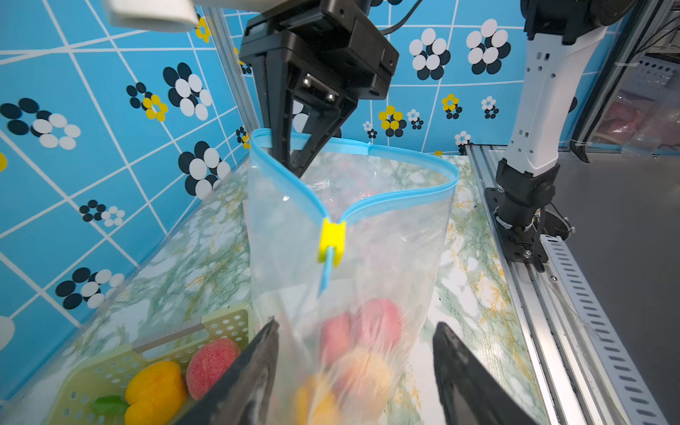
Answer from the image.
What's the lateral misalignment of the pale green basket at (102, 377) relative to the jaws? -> left 31.5cm
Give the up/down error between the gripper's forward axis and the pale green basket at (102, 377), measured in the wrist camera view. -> down 23.6cm
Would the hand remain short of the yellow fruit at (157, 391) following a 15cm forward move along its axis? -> no
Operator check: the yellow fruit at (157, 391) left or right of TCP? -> left
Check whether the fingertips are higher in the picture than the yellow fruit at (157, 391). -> yes
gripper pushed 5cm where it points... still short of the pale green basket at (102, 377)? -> yes
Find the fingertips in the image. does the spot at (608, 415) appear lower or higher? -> lower
